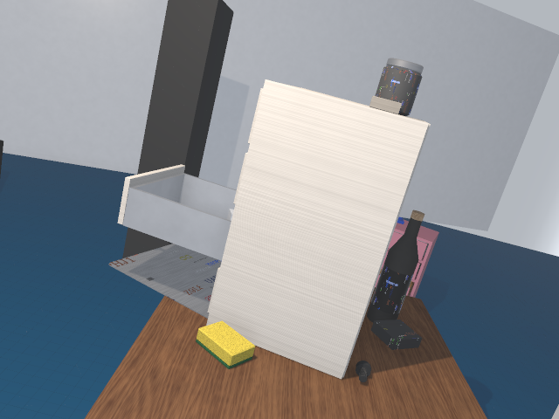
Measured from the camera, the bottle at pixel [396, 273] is 1131 millimeters away.
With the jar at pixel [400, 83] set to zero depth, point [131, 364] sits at -122 millimeters.
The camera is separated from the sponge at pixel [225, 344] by 866 millimeters.
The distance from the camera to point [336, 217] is 843 millimeters.
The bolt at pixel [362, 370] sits 916 millimeters from the camera.
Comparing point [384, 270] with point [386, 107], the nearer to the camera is point [386, 107].
